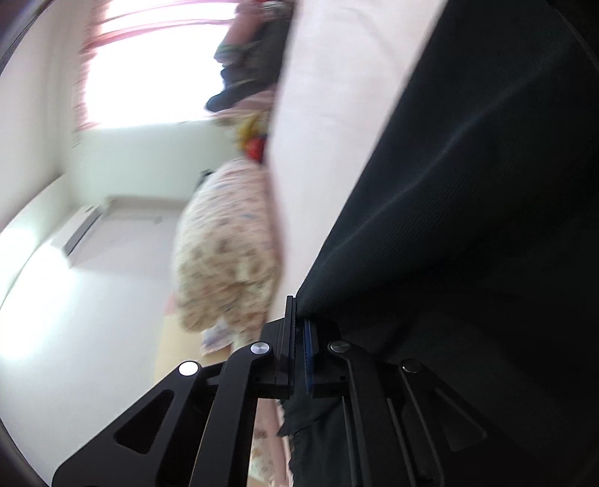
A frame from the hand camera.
How far does the point at x=327, y=116 lie from the point of view of this shot?
A: 11.9 inches
B: 19.3 inches
Answer: A
Depth estimate for the point at x=174, y=72, please.
A: 55.5 inches
B: 115.4 inches
C: 240.2 inches
Answer: A
Estimate depth: the point at x=125, y=342.
A: 40.4 inches
B: 15.6 inches
C: 25.1 inches
D: 64.9 inches
Answer: A
How much distance separates the camera from the point at x=264, y=318?
A: 28.6 inches
B: 13.2 inches
Answer: A
Depth reading at the point at x=108, y=286?
A: 4.9 inches
B: 23.6 inches
C: 10.7 inches
D: 51.7 inches
Answer: D
In this picture, how far from the camera is the point at x=178, y=91?
A: 61.3 inches
B: 131.9 inches
Answer: A
